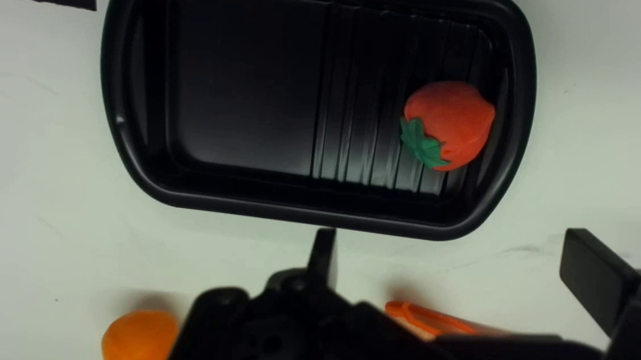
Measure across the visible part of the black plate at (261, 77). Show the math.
Real span ≈ 25.7 cm
Edge pixels: (104, 100), (531, 116)
Span in the image = √((531 - 104)² + (116 - 100)²) = 427 px
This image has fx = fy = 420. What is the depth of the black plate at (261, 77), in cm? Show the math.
Distance = focal length × real span / span in the image = 420 × 25.7 / 427 = 25.3 cm
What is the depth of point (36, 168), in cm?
29.8
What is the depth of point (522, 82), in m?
0.24
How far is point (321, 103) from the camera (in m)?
0.28
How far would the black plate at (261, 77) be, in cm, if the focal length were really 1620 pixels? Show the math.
Distance = focal length × real span / span in the image = 1620 × 25.7 / 427 = 97.5 cm
